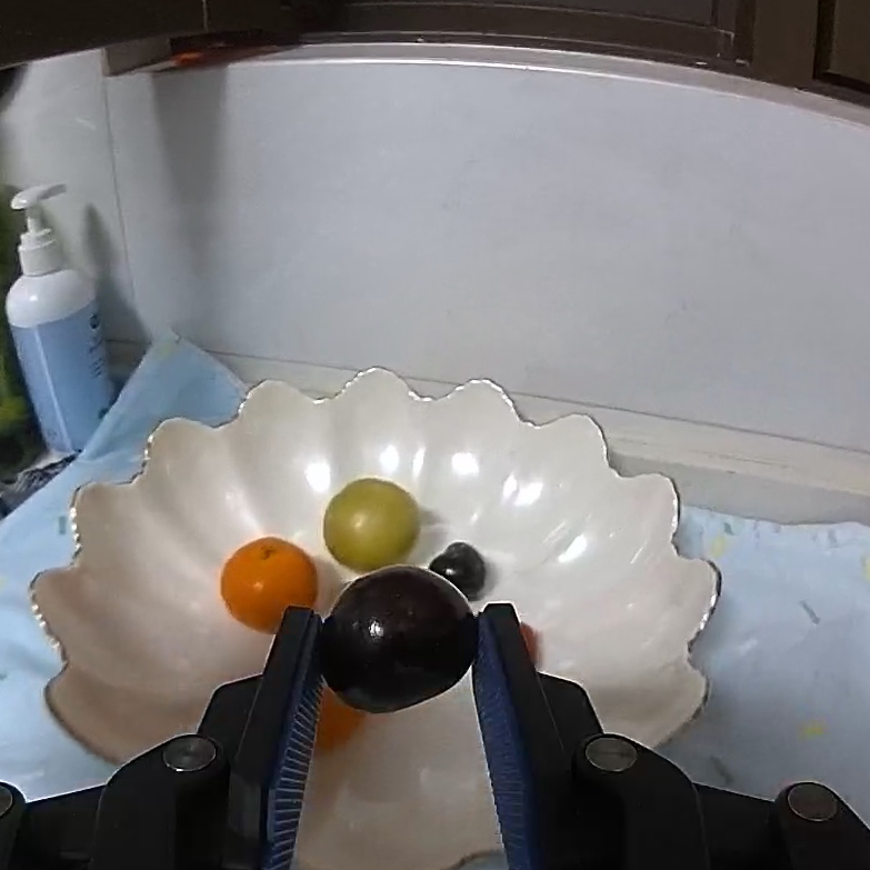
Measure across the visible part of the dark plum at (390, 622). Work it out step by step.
True span ≈ 2.4 cm
Edge pixels: (373, 573), (418, 704)
Apparent span = √((418 - 373)² + (704 - 573)²) = 139 px
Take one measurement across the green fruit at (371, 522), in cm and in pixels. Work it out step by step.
True span ≈ 4.8 cm
Edge pixels: (323, 535), (420, 511)
Apparent span = √((420 - 323)² + (535 - 511)²) = 100 px
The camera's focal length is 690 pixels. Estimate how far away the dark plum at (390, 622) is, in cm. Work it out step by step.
Depth = focal length · true span / apparent span = 690 · 2.4 / 139 = 11.9 cm
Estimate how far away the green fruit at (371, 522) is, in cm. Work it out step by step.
Depth = focal length · true span / apparent span = 690 · 4.8 / 100 = 33.1 cm
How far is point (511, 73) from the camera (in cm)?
29.5
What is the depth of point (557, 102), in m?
0.30
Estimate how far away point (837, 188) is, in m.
0.27
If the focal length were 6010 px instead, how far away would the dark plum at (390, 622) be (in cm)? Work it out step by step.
Depth = focal length · true span / apparent span = 6010 · 2.4 / 139 = 103.8 cm
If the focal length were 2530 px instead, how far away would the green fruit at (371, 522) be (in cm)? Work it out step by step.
Depth = focal length · true span / apparent span = 2530 · 4.8 / 100 = 121.4 cm
